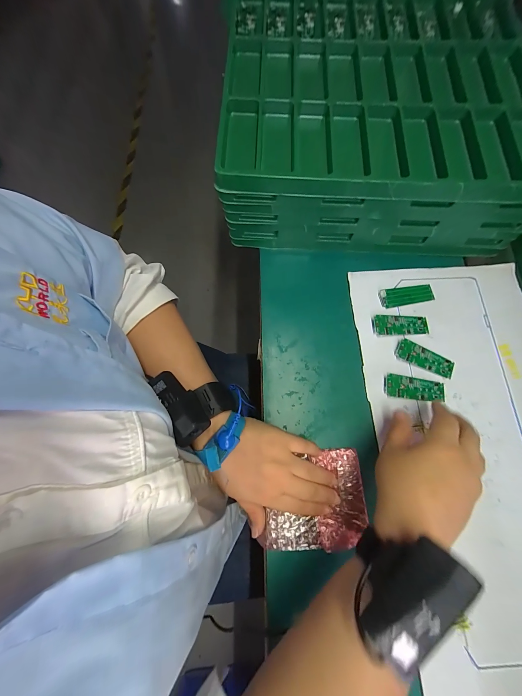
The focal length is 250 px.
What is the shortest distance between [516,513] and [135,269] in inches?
19.69

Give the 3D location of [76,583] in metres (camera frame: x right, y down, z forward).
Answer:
(-0.083, 0.106, 0.113)

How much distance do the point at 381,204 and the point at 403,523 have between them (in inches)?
12.57

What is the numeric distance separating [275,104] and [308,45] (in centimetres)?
12.2

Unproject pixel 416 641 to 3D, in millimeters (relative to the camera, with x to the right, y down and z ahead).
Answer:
(87, 164, 141)

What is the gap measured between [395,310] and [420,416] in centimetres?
14.1

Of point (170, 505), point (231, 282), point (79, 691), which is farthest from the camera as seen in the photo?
point (231, 282)

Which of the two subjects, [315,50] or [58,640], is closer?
[58,640]

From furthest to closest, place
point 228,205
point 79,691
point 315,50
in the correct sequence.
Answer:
1. point 315,50
2. point 228,205
3. point 79,691

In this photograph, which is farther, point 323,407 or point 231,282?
point 231,282

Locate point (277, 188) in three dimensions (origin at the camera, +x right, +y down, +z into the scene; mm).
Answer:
(19, -177, 280)

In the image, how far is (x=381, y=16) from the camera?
35.8 cm

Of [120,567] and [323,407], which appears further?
[323,407]

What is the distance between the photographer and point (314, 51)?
1.110 feet

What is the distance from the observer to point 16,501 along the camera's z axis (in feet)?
0.399

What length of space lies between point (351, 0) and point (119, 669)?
702mm

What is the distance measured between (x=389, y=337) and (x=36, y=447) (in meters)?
0.352

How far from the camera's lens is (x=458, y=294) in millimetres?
350

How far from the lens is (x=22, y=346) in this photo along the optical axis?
13.3cm

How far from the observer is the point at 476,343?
331 millimetres

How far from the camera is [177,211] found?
1.659 metres

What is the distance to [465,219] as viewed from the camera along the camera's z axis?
313 millimetres

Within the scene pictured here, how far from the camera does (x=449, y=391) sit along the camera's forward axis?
316 mm
